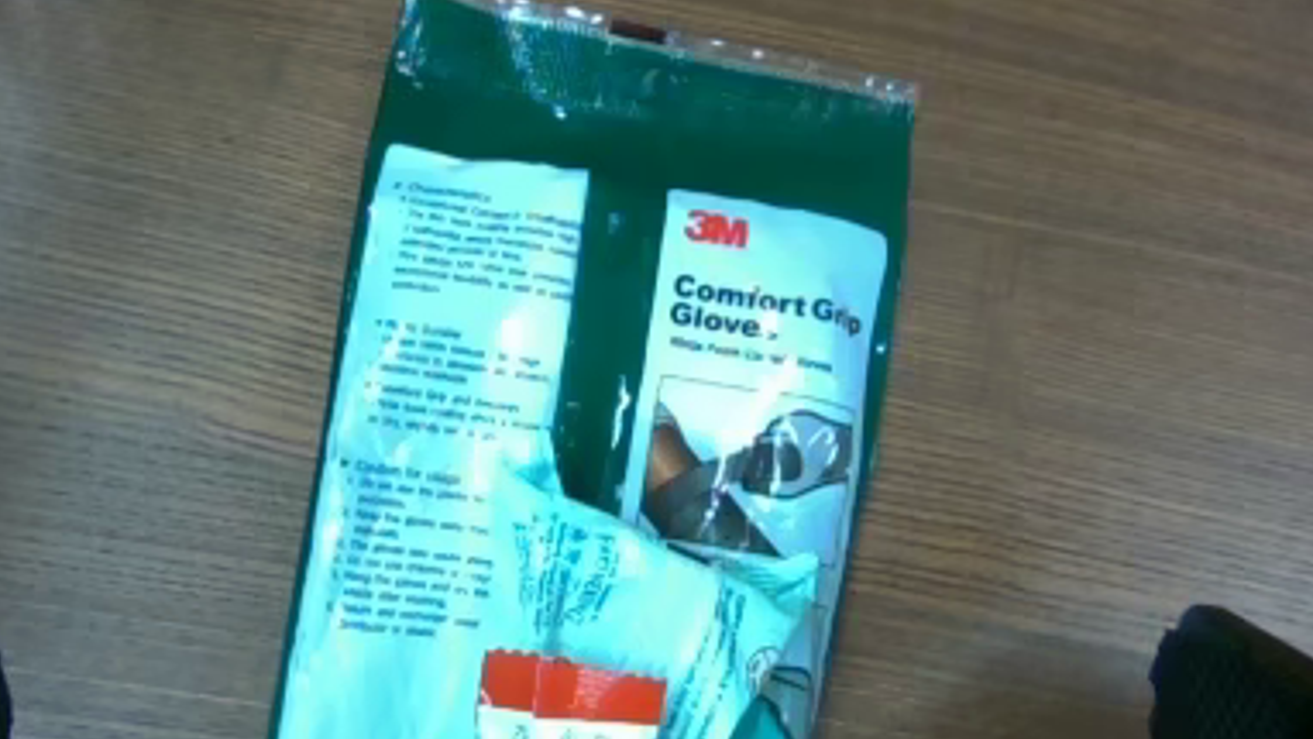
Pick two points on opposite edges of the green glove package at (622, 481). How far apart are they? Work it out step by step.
Actual span ≈ 12.5 cm
Edge pixels: (327, 432), (849, 520)
Apparent span = √((849 − 327)² + (520 − 432)²) = 529 px
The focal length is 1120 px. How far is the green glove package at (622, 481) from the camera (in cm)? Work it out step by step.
Distance = focal length × actual span / apparent span = 1120 × 12.5 / 529 = 26.5 cm
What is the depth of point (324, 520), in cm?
25.5
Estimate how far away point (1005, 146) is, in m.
0.308
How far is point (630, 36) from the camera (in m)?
0.293
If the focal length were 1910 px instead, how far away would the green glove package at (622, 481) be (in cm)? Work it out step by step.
Distance = focal length × actual span / apparent span = 1910 × 12.5 / 529 = 45.1 cm
